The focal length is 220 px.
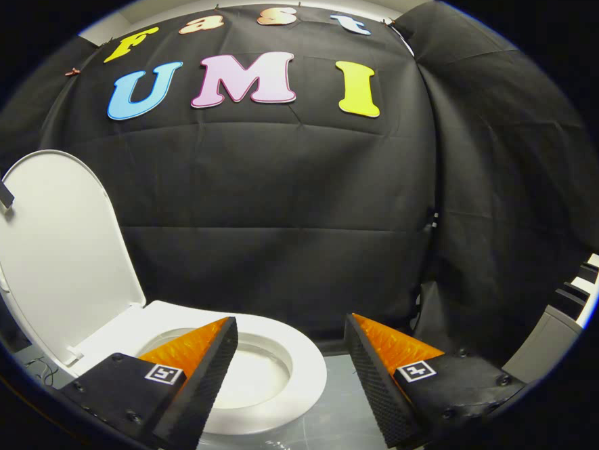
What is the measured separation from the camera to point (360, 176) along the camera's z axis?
0.719 meters

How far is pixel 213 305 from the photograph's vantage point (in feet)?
2.253

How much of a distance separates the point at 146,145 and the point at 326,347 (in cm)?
108.7

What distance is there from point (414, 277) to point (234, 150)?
886mm

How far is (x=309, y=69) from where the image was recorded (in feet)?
2.083

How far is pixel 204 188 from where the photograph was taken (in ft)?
2.104

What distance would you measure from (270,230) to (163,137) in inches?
20.56

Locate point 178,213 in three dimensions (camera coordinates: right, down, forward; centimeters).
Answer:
(-38.5, -4.6, 63.3)

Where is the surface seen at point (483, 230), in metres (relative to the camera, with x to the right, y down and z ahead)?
(0.652, 0.013, 0.584)

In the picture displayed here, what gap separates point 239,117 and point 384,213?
24.50 inches

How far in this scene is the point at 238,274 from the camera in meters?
0.688

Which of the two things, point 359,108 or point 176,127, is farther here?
point 359,108

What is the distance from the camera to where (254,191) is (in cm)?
66.9

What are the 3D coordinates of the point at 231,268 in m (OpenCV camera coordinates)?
(-0.219, 0.161, 0.682)

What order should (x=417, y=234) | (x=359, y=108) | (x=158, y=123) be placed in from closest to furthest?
(x=158, y=123), (x=359, y=108), (x=417, y=234)

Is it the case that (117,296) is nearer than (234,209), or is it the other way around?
(117,296)

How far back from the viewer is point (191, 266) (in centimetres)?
65.7

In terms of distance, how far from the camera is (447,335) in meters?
0.672

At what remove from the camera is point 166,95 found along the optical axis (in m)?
0.567

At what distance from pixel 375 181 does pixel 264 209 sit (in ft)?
1.283

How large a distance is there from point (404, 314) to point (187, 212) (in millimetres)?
1000

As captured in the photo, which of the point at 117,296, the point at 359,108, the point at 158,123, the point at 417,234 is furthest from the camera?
the point at 417,234

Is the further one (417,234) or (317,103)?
(417,234)
